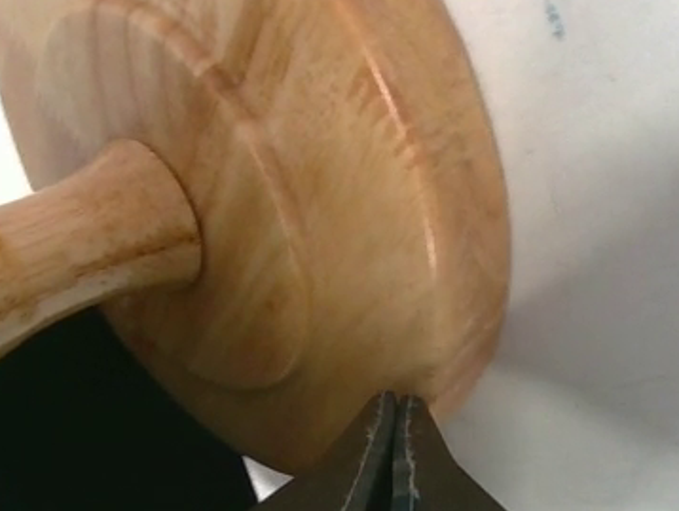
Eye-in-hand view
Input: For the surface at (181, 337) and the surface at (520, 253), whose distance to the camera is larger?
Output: The surface at (181, 337).
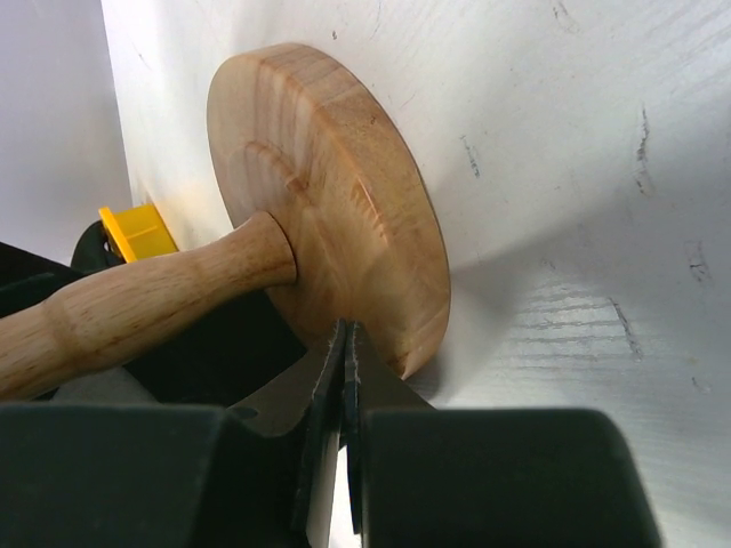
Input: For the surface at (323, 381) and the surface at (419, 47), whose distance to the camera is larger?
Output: The surface at (419, 47).
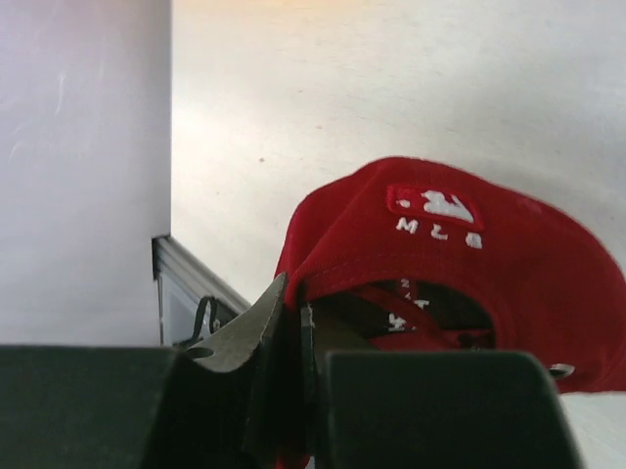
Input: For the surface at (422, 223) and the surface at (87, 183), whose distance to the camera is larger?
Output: The surface at (87, 183).
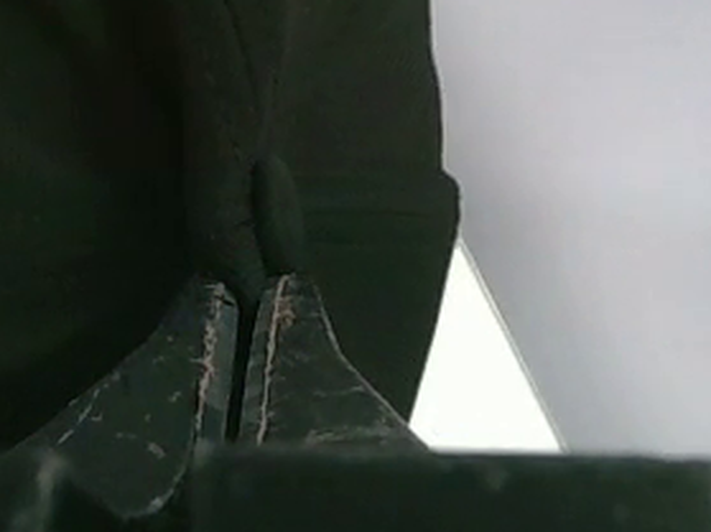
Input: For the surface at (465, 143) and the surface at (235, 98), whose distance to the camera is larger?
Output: The surface at (465, 143).
